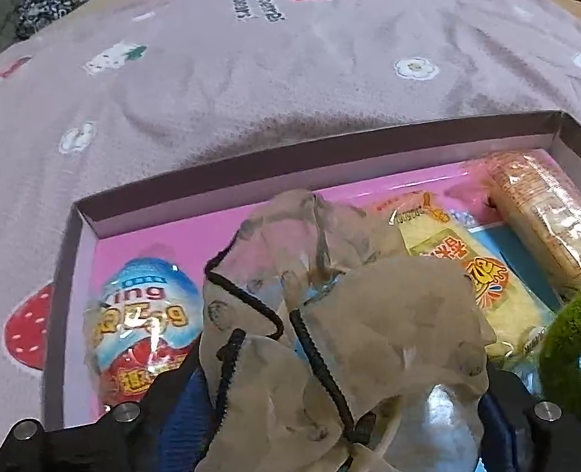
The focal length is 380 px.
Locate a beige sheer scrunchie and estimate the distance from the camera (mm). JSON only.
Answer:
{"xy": [347, 367], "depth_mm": 79}

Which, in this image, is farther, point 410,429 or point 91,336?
point 91,336

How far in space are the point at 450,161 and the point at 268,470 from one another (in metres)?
0.191

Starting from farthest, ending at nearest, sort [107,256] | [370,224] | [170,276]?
1. [107,256]
2. [170,276]
3. [370,224]

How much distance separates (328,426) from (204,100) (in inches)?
9.59

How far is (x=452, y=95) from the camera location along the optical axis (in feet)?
0.791

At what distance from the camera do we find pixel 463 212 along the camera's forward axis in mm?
185

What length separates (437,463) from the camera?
0.224ft

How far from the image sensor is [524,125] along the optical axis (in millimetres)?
196

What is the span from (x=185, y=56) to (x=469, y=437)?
0.357 meters

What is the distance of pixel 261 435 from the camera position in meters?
0.073

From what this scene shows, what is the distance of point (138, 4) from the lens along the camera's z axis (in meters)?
0.496

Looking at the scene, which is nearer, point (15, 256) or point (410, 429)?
point (410, 429)

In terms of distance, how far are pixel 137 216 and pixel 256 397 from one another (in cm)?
14.7

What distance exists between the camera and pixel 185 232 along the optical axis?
0.642 ft

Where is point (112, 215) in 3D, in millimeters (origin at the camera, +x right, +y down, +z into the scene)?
(-97, -11, 192)

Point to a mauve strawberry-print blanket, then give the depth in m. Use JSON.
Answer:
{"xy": [284, 70], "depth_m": 0.278}

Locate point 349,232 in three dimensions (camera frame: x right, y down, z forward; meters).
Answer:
(0.016, -0.001, 0.106)

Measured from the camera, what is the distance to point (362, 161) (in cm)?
20.0
